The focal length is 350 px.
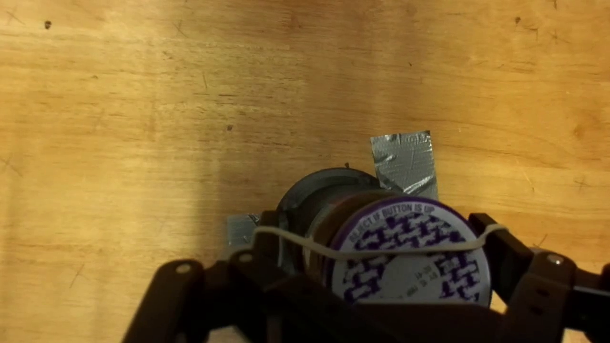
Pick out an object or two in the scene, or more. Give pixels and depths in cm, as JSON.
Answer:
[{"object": "elastic", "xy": [371, 253], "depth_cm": 13.2}]

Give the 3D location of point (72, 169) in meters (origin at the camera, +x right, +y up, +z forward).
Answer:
(-0.162, 0.003, 0.242)

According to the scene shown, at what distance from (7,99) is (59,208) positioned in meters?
0.082

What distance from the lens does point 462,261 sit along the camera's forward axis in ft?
0.446

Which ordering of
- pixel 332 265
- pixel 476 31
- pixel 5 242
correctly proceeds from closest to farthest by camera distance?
pixel 332 265, pixel 5 242, pixel 476 31

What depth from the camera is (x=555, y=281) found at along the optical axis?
3.87 inches

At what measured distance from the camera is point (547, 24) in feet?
0.956

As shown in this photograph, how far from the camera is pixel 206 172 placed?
0.254 m

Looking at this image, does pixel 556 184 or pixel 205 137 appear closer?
pixel 205 137

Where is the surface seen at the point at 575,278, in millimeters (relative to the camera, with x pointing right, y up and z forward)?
(84, -33, 110)

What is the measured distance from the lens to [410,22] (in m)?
0.276

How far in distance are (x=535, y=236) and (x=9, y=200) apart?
392mm

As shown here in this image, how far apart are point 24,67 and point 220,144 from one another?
14.1 centimetres

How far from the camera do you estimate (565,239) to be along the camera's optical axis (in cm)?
28.8

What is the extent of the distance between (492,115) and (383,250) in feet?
0.681

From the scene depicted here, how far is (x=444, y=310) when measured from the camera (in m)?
0.093

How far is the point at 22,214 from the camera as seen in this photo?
0.781 feet
